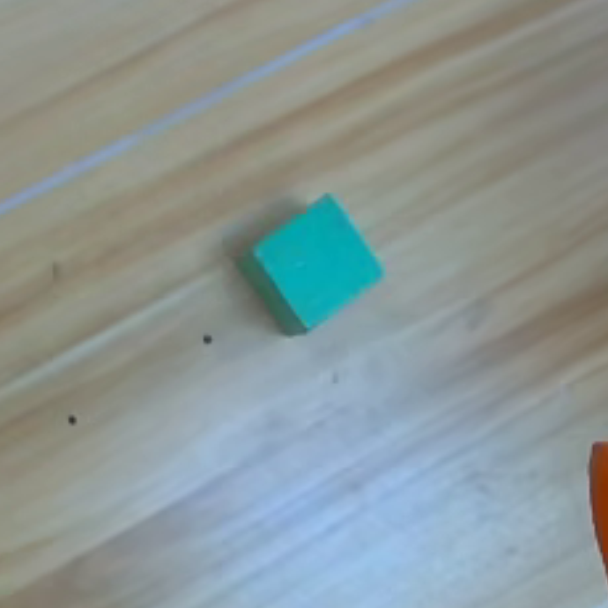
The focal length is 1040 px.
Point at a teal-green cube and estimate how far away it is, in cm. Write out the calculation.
Location: (313, 265)
Edge pixels: (284, 227), (340, 308)
Size in the image = sqrt((340 - 284)^2 + (308 - 227)^2) = 98 px
Real size ≈ 3.9 cm
Depth = focal length * real size / size in the image = 1040 * 3.9 / 98 = 41.4 cm
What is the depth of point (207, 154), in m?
0.444
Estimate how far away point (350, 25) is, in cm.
45.0
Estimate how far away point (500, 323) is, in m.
0.466
